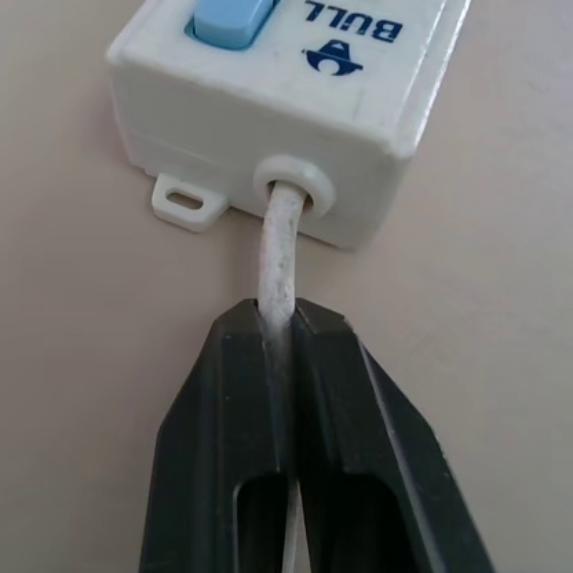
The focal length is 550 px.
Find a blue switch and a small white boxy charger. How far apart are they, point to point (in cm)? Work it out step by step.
Blue switch: at (234, 7), depth: about 9.4 cm
Small white boxy charger: at (277, 62), depth: about 9.3 cm
Difference across the image: about 1.2 cm
Depth difference = 9.4 - 9.3 = 0.1 cm
Straight-line distance = sqrt(difference across the image^2 + depth difference^2) = sqrt(1.2^2 + 0.1^2) = 1.2 cm
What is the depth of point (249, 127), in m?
0.094
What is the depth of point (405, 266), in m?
0.112
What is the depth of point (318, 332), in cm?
8.2
